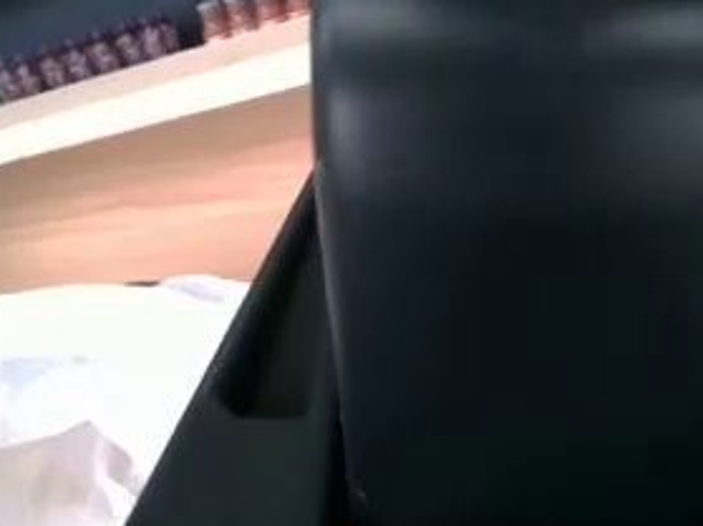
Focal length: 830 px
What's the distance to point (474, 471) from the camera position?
The camera is separated from point (474, 471) by 7 cm.
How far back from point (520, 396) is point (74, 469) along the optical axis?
Depth-wise, point (74, 469) exceeds point (520, 396) by 39 cm.
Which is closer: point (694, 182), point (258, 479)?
Of point (694, 182) and point (258, 479), nearest the camera position is point (694, 182).
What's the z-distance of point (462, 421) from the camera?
Along the camera's viewing axis, point (462, 421) is 6 cm out.
